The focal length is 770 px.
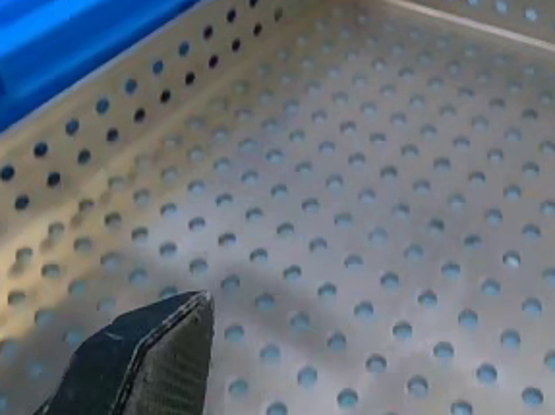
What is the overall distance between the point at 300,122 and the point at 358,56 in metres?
0.052

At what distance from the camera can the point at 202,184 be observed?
0.298 m

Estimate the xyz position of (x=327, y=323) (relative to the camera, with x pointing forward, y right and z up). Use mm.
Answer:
(243, 16, -37)

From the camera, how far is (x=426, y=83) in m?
0.325

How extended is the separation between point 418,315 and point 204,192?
99 mm

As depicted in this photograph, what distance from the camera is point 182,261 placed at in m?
0.270

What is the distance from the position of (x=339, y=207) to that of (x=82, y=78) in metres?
0.114

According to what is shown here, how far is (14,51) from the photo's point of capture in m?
0.279

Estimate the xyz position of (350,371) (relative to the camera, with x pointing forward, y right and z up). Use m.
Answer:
(0.229, 0.023, -0.050)

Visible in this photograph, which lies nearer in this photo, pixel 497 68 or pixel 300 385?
pixel 300 385

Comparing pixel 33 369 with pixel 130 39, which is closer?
pixel 33 369

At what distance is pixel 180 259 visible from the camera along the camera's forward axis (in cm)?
27.1

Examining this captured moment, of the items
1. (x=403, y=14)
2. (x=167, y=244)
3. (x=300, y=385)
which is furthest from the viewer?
(x=403, y=14)

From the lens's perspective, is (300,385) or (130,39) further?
(130,39)

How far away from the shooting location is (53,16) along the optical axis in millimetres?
289

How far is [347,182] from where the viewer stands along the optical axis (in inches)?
11.33

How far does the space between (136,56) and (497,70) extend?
15.2 centimetres

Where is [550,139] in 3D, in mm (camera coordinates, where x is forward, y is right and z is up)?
(290, 106, 26)

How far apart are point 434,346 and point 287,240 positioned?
0.222ft

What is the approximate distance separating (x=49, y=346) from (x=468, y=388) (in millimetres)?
134

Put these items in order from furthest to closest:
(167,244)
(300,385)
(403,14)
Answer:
(403,14), (167,244), (300,385)

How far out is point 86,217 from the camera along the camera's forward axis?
0.955 feet

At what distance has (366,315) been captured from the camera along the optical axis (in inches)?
9.69
